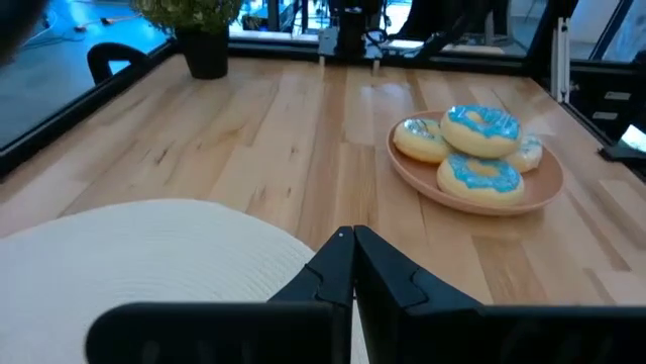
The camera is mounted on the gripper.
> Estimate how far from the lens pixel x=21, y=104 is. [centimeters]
Roughly 212.4 centimeters.
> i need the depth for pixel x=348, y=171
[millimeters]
Around 381 millimeters.
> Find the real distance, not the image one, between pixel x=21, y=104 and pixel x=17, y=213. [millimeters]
About 2553 millimeters, straight-line.
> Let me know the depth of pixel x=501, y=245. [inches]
Depth: 11.8 inches.
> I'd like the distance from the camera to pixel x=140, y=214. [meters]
Maybe 0.309 meters.
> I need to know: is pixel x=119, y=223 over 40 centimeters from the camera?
Nope
